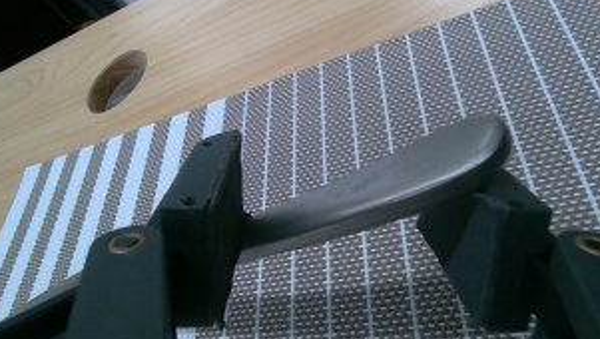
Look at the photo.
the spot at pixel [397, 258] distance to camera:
13.3 centimetres
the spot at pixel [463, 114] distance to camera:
14.5 centimetres
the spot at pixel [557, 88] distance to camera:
13.4 centimetres
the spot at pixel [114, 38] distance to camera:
30.1 centimetres
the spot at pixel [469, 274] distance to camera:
8.1 centimetres
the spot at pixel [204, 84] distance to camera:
22.2 centimetres
